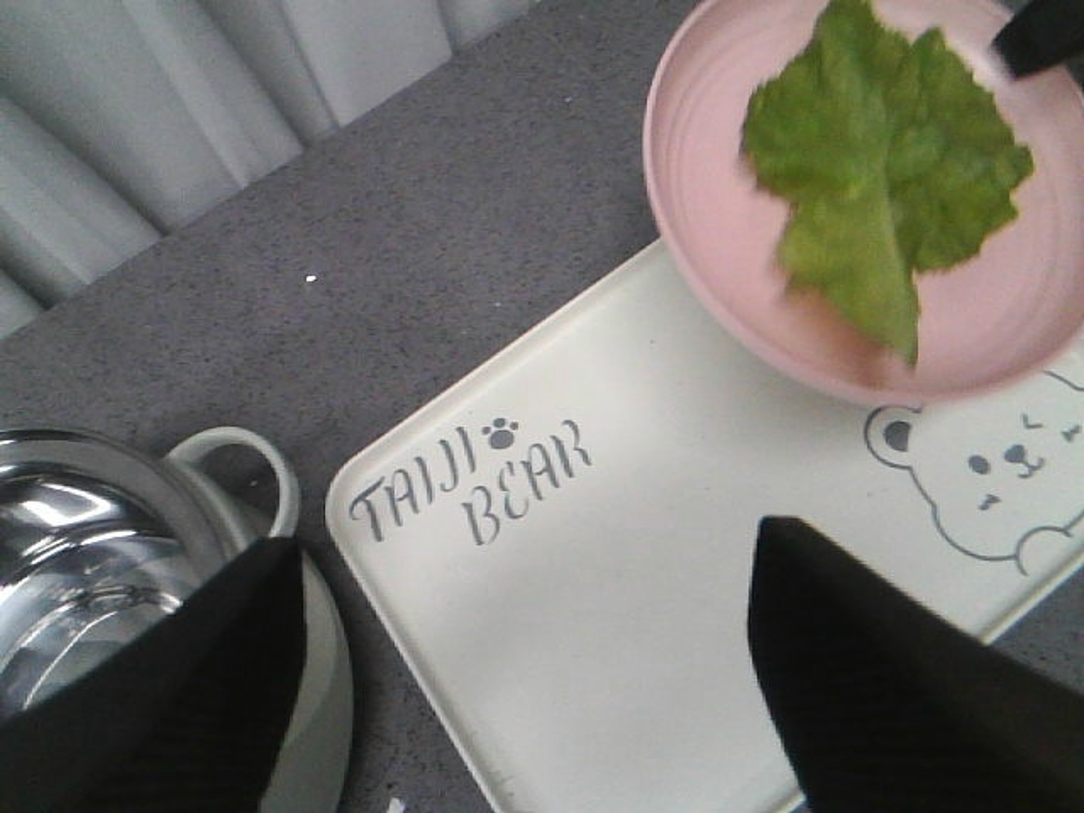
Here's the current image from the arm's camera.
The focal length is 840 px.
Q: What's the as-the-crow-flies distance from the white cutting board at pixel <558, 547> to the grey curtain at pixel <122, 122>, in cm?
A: 38.5 cm
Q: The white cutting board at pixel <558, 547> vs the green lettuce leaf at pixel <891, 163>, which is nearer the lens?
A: The green lettuce leaf
